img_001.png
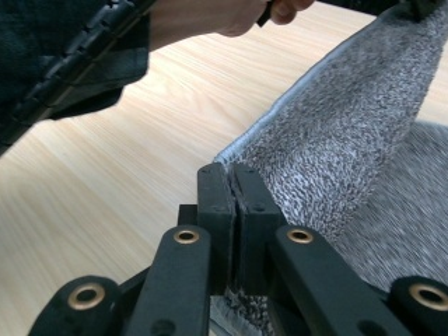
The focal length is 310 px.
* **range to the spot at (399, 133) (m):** 0.177
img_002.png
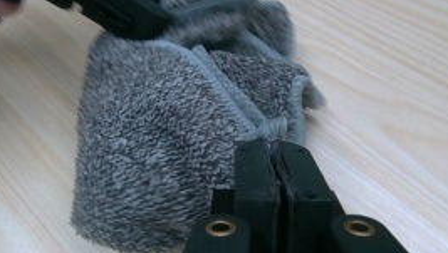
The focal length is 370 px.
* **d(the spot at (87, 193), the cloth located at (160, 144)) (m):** 0.035
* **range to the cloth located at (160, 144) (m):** 0.142
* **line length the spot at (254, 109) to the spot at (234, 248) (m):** 0.081
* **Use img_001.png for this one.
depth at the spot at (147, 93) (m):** 0.317
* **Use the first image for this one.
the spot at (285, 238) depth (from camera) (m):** 0.071
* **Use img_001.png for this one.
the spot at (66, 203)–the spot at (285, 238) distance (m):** 0.192
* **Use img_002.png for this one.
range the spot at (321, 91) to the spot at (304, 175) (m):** 0.142
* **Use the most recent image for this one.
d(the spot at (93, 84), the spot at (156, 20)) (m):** 0.042
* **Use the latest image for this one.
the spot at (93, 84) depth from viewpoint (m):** 0.169
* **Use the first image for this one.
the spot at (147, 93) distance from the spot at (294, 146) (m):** 0.209
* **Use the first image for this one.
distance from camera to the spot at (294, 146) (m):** 0.157
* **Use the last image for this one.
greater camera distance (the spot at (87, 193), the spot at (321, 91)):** spot at (321, 91)
